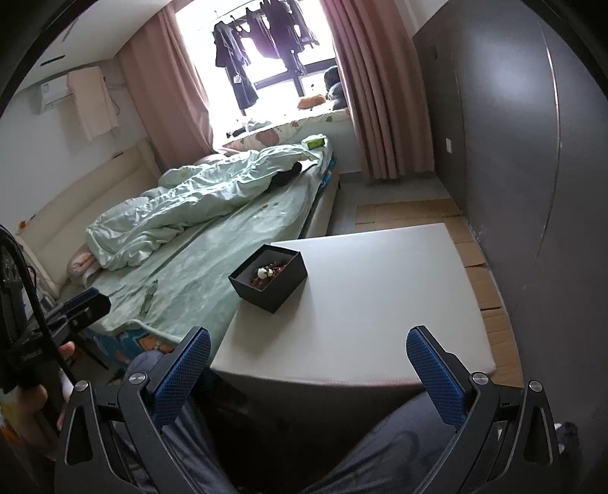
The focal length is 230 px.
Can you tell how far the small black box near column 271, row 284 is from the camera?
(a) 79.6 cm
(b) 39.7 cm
(b) 39.7 cm

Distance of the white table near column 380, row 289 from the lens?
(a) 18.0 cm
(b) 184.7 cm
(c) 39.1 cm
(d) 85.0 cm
(c) 39.1 cm

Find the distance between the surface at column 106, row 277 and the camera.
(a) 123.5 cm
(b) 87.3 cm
(b) 87.3 cm

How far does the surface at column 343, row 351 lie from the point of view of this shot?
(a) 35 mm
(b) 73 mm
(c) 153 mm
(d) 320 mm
(d) 320 mm

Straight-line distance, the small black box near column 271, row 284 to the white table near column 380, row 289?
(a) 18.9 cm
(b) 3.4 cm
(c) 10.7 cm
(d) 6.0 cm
(a) 18.9 cm

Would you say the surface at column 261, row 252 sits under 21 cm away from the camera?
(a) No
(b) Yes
(a) No

